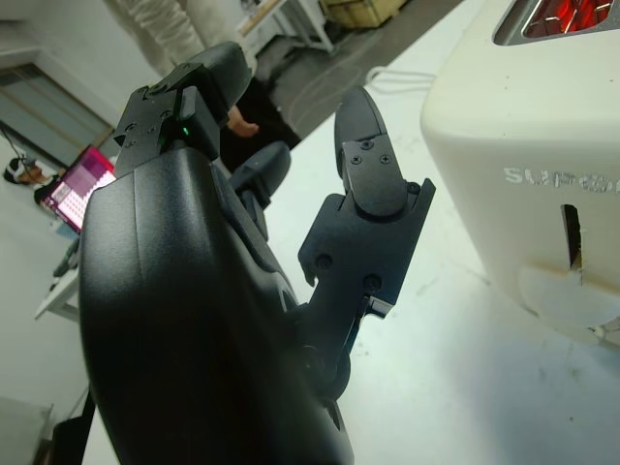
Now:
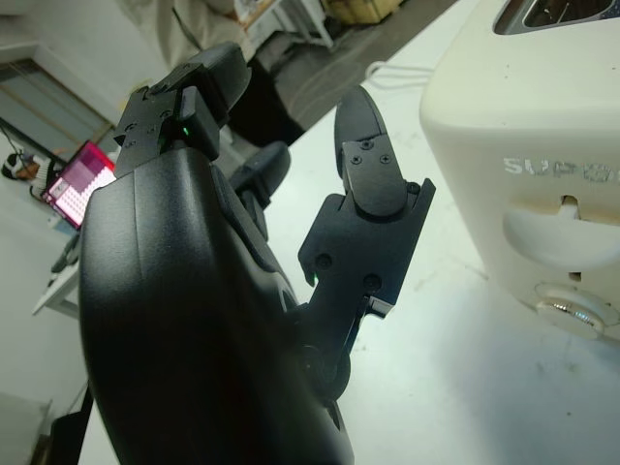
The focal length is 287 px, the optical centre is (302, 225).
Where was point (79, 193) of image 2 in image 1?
[81, 197]
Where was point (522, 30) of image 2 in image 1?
[521, 41]
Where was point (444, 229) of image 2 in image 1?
[445, 233]
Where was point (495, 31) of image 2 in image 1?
[494, 41]
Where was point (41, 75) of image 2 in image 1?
[43, 79]
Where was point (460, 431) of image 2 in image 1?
[463, 436]
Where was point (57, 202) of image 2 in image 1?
[59, 207]
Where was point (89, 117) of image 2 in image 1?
[91, 121]
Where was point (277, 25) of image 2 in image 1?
[277, 30]
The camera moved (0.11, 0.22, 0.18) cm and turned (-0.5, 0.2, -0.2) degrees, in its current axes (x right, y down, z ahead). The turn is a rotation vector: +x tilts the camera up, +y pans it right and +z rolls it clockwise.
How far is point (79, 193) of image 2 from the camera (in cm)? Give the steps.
Same point in image 1: (81, 197)
Lens distortion: small
With the camera's turn undone = (81, 197) rotated by (0.5, -0.2, 0.2) degrees = (79, 194)
Parallax in y = 194 - 193 = 1 px, too small to triangulate
Depth by eye ≈ 122.5 cm
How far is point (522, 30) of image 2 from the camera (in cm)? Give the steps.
Same point in image 1: (521, 41)
Lens distortion: small
With the camera's turn undone = (521, 41) rotated by (0.5, -0.2, 0.2) degrees = (521, 39)
Parallax in y = 39 - 30 = 9 px, too small to triangulate
Depth by eye ≈ 11.0 cm
